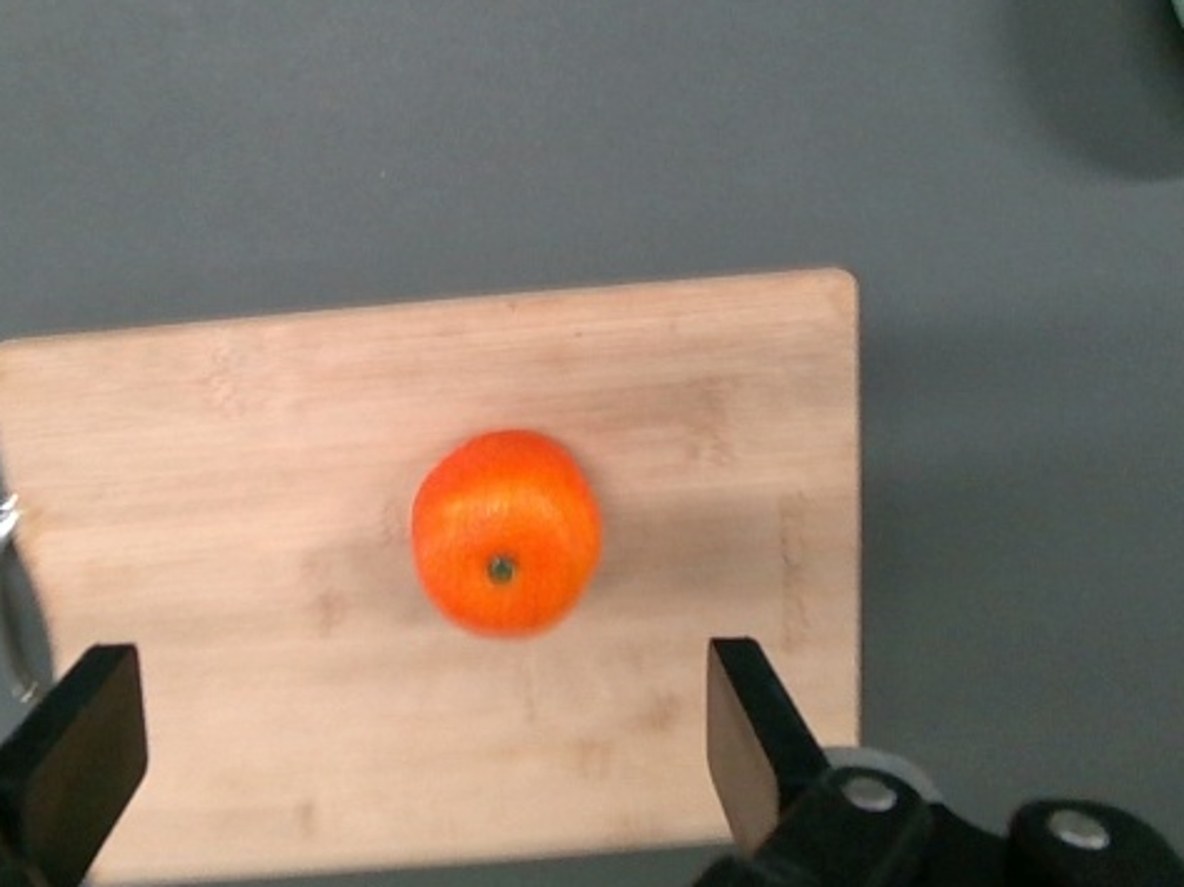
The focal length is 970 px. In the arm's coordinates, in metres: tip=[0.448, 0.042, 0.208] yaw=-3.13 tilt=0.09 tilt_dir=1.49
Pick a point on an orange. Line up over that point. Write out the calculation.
Orange: pixel (508, 513)
Going straight down, the gripper lands at: (466, 404)
Error right in the image ≈ 0.015 m
Error up in the image ≈ -0.024 m
Image right, in the arm's axes = (cos(yaw), sin(yaw)) = (cos(-3.13), sin(-3.13)) = (-1.000, -0.012)
Image up, in the arm's axes = (-sin(yaw), cos(yaw)) = (0.012, -1.000)
Move = error right · image right + error up · image up = 0.015 · (-1.000, -0.012) + (-0.024) · (0.012, -1.000) = (-0.015, 0.024) m
New position = tip + move = (0.448, 0.042) + (-0.015, 0.024) = (0.433, 0.066) m
Distance to move = √((-0.015)² + 0.024²) = 0.028 m
Already lined up (within 0.02 m)? 0.028 ≥ 0.02, so no
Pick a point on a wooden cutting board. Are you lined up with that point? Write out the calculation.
Wooden cutting board: pixel (213, 478)
Going straight down, the gripper lands at: (466, 404)
Error right in the image ≈ -0.099 m
Error up in the image ≈ -0.028 m
Image right, in the arm's axes = (cos(yaw), sin(yaw)) = (cos(-3.13), sin(-3.13)) = (-1.000, -0.012)
Image up, in the arm's axes = (-sin(yaw), cos(yaw)) = (0.012, -1.000)
Move = error right · image right + error up · image up = -0.099 · (-1.000, -0.012) + (-0.028) · (0.012, -1.000) = (0.099, 0.029) m
New position = tip + move = (0.448, 0.042) + (0.099, 0.029) = (0.547, 0.071) m
Distance to move = √(0.099² + 0.029²) = 0.103 m
Lined up (within 0.02 m)? 0.103 ≥ 0.02, so no
